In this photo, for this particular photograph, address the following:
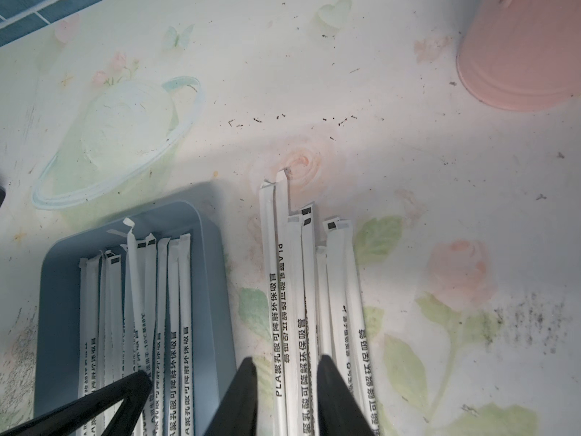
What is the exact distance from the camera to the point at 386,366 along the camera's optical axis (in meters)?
0.184

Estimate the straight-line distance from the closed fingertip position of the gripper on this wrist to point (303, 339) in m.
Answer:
0.108

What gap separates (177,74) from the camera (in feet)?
0.995

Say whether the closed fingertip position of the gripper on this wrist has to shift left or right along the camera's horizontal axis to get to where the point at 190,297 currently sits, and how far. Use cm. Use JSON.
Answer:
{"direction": "left", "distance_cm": 9.0}

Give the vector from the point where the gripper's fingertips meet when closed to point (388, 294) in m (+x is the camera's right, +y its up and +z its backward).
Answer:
(0.080, -0.003, -0.100)

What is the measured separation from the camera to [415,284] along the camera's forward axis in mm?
191

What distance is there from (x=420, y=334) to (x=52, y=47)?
637 millimetres

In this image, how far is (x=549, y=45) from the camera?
15.7cm

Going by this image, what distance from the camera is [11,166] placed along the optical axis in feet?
1.155

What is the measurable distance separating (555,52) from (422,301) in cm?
16.5

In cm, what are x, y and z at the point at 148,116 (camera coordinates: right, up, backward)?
(-18.0, 11.8, -30.1)

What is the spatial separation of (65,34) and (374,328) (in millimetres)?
599

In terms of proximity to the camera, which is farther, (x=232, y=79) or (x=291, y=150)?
(x=232, y=79)

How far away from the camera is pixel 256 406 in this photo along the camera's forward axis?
3.50 inches

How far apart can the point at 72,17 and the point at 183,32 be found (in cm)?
25.1

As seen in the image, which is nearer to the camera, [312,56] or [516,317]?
[516,317]

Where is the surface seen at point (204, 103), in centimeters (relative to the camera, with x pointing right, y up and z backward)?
(-10.0, 12.4, -28.1)

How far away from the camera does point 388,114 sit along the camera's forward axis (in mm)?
225

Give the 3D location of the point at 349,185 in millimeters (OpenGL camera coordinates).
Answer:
(51, 27, -219)

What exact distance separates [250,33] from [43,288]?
13.36 inches

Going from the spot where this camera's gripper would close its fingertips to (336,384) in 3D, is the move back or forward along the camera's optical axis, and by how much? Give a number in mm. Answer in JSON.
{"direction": "back", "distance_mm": 18}

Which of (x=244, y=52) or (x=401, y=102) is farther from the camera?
(x=244, y=52)

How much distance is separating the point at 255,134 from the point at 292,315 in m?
0.168

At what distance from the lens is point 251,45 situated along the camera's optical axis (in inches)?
11.13

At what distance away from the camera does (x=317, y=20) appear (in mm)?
267
